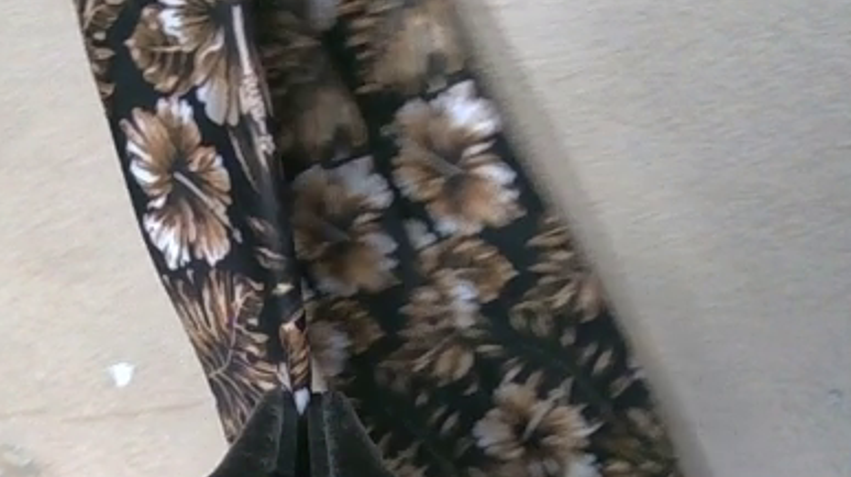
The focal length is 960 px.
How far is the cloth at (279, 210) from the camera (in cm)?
17.4
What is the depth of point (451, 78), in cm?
15.4
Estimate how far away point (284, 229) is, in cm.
15.6
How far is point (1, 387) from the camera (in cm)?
22.4
